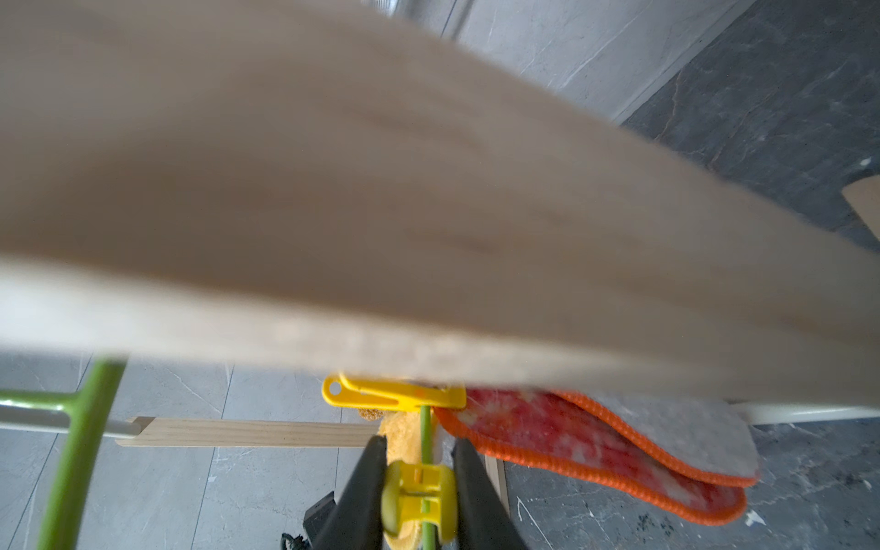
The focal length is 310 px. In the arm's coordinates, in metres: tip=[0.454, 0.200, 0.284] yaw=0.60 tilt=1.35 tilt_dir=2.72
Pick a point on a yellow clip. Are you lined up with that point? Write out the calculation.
Yellow clip: pixel (417, 484)
Spot straight below the gripper: (836, 463)
Offset right in the image ≈ -0.007 m
Offset up in the image ≈ -0.009 m
Image right, in the arm's axes = (cos(yaw), sin(yaw)) = (cos(0.60), sin(0.60)) = (0.825, 0.565)
Image up, in the arm's axes = (-sin(yaw), cos(yaw)) = (-0.565, 0.825)
Move = offset right * image right + offset up * image up = -0.007 * (0.825, 0.565) + (-0.009) * (-0.565, 0.825) = (-0.001, -0.011) m
New position = tip + move = (0.454, 0.200) + (-0.001, -0.011) = (0.453, 0.189) m
Length of the move = sqrt((-0.001)^2 + (-0.011)^2) = 0.011 m
Lined up (within 0.02 m)? 0.011 < 0.02, so yes
